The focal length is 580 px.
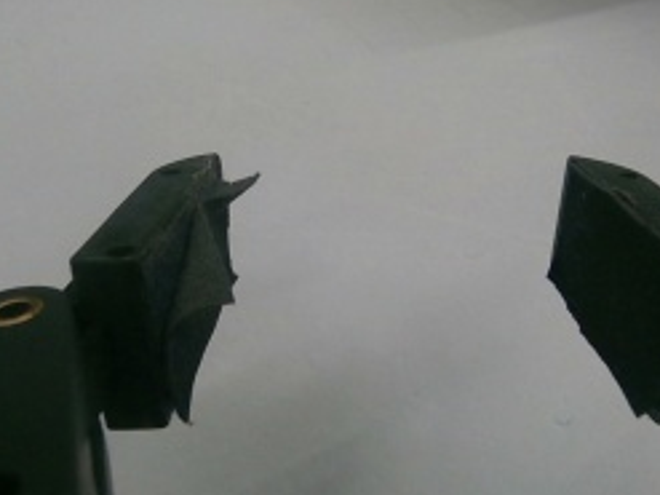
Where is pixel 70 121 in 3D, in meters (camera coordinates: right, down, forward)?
(-0.087, -0.043, 0.201)

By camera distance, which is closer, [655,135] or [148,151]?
[148,151]

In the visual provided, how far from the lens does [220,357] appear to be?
0.486ft

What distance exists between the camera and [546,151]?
21.1 centimetres

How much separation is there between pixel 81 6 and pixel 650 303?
25.0cm

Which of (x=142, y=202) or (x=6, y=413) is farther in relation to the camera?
(x=142, y=202)

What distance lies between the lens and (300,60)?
236 mm

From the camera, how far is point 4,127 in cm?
19.6

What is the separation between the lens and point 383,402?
0.470 ft

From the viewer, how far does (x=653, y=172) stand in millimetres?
208

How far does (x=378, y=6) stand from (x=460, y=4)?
43 millimetres

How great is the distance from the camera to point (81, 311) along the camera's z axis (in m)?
0.078

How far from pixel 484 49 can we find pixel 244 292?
0.541 ft

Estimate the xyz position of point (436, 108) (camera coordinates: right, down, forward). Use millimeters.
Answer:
(42, -54, 222)

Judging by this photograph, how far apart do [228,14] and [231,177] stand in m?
0.103

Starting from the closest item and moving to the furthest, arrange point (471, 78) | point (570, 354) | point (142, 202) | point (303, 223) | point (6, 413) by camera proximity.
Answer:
point (6, 413) < point (142, 202) < point (570, 354) < point (303, 223) < point (471, 78)

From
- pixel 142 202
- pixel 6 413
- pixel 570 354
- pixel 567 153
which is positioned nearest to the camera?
pixel 6 413

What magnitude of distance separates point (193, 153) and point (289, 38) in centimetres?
8.1

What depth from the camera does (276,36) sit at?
0.806ft

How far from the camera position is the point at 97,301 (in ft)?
0.253

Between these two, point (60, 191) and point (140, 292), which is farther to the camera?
point (60, 191)

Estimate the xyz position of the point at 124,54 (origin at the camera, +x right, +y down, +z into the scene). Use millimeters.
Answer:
(-79, -75, 228)

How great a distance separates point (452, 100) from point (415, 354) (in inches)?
4.60
